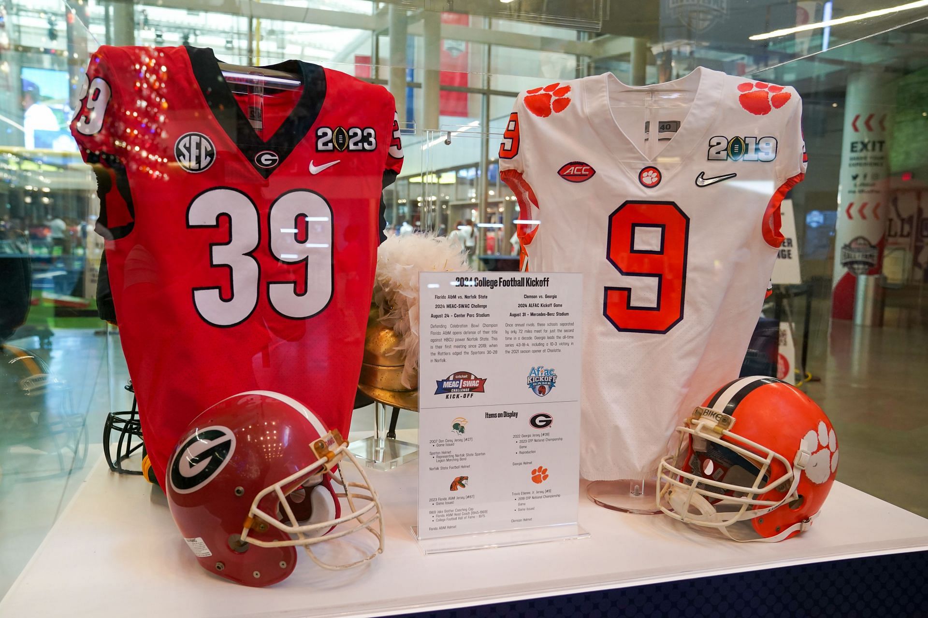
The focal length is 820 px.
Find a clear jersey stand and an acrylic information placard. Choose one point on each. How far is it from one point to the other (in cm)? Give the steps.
Clear jersey stand: at (626, 496), depth ≈ 154.1 cm
Acrylic information placard: at (498, 409), depth ≈ 133.8 cm
Offset in the image plane ≈ 31.2 cm
Depth offset = 154.1 - 133.8 = 20.3 cm
Distance = sqrt(offset in the image plane^2 + depth offset^2) = sqrt(31.2^2 + 20.3^2) = 37.2 cm
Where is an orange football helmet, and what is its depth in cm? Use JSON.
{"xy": [752, 461], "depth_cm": 132.6}
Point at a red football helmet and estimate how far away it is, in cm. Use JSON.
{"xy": [265, 487], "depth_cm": 114.0}
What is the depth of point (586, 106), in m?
1.499
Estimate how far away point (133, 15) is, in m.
1.657
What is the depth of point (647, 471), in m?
1.493
